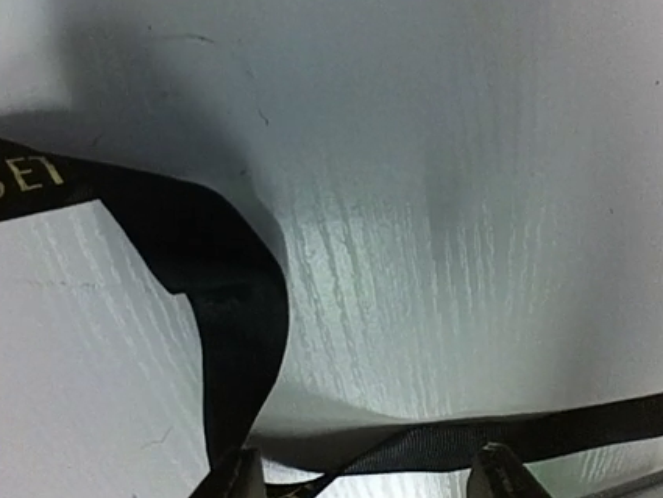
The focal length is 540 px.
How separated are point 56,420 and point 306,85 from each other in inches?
5.20

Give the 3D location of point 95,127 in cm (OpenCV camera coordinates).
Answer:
(-5.2, -2.6, 10.8)

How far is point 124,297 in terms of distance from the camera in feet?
0.427

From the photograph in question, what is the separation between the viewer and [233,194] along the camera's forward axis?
117 mm

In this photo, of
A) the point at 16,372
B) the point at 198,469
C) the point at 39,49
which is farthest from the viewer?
the point at 198,469

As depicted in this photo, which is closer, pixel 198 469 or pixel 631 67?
pixel 631 67

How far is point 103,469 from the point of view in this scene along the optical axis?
167 mm

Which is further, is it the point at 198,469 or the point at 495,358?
the point at 198,469

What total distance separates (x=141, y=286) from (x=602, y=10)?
0.126 m

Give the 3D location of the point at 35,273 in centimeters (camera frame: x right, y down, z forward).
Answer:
(-7.7, 0.8, 12.6)

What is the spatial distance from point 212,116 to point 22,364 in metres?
0.099

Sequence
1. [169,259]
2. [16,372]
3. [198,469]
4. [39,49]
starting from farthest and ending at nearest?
1. [198,469]
2. [16,372]
3. [169,259]
4. [39,49]

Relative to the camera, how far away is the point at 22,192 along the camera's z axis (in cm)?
11.2

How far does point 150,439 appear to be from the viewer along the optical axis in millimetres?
158

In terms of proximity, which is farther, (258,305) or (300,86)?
(258,305)

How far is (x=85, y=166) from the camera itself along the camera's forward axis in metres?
0.111

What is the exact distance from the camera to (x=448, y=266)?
0.424 ft

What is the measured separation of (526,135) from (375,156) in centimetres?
3.5

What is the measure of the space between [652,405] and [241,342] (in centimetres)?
14.6

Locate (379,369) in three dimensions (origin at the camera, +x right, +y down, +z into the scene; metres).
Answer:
(0.013, 0.033, 0.145)

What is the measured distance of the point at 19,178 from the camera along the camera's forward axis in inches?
4.31

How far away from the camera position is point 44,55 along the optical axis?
0.324 ft

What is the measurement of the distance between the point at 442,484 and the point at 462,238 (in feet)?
0.333
